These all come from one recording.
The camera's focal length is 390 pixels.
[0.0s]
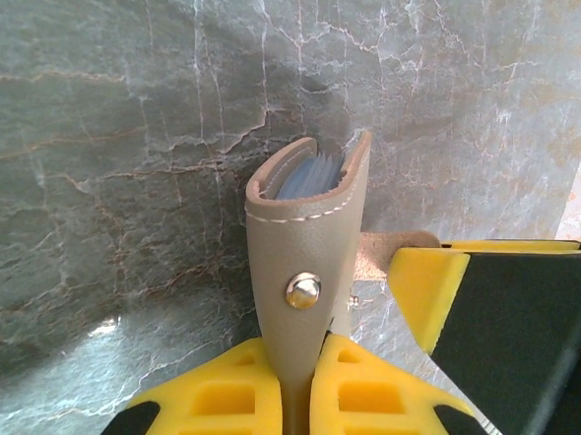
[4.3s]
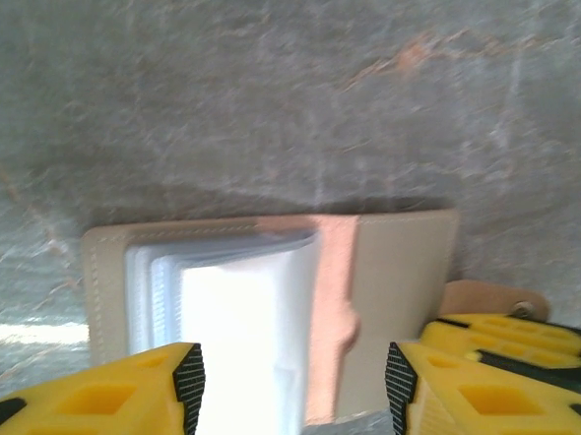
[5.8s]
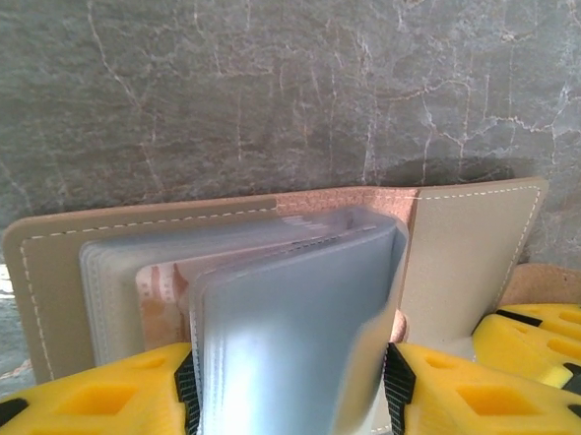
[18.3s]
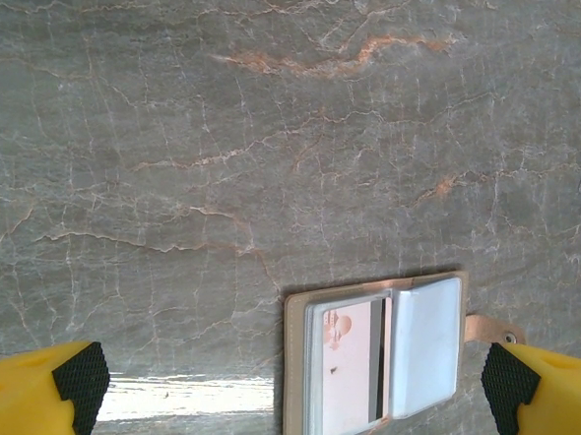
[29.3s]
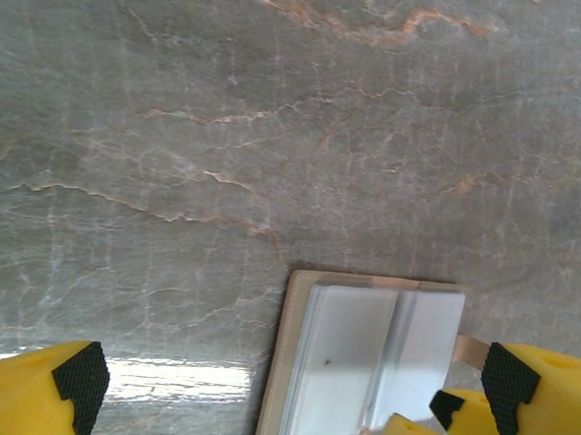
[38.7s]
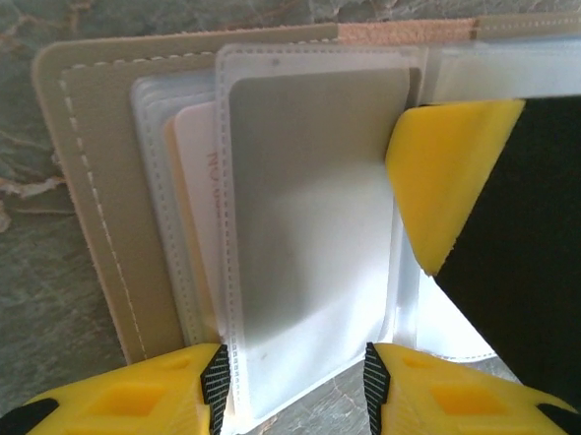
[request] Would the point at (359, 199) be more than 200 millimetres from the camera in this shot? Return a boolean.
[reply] false
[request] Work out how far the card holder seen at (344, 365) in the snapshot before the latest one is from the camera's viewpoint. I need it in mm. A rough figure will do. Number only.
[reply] 220
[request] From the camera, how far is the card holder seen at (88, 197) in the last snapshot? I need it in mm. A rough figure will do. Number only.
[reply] 72
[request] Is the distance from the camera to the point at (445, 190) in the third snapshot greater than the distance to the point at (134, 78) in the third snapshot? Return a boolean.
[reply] true
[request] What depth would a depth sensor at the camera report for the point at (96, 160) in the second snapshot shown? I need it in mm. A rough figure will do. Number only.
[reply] 120
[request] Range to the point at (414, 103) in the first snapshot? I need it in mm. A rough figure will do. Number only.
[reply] 170
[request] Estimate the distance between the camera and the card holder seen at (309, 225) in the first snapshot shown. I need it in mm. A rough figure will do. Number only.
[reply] 65
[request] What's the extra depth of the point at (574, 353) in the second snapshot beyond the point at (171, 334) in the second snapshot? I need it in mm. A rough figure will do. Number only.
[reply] 29
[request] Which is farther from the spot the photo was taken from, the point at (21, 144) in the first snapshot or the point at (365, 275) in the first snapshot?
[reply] point at (365, 275) in the first snapshot
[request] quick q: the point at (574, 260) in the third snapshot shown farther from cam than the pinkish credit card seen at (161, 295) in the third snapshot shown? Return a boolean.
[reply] true
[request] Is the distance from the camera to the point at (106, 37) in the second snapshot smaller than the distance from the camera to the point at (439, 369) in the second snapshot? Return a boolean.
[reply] false
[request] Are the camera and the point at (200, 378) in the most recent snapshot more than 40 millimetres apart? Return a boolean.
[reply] true
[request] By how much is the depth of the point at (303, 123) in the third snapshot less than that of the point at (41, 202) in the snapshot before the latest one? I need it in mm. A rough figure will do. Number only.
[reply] 41
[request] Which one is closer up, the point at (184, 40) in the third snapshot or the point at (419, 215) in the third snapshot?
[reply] point at (184, 40) in the third snapshot
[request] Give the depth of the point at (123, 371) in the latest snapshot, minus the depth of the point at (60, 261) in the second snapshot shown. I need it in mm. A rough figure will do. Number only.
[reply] -50
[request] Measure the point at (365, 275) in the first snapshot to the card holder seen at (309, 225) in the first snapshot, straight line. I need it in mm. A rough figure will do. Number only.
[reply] 94
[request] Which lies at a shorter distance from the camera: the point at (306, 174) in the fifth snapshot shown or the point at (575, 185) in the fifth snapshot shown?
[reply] point at (306, 174) in the fifth snapshot shown
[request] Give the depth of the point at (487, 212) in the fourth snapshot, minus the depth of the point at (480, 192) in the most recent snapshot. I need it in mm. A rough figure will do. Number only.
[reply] 243
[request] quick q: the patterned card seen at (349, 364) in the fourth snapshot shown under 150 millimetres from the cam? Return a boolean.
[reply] false
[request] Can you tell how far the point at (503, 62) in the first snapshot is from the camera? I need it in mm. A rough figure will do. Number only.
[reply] 232
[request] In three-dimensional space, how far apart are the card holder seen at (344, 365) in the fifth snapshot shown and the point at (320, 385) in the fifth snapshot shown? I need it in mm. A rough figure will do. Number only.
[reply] 18
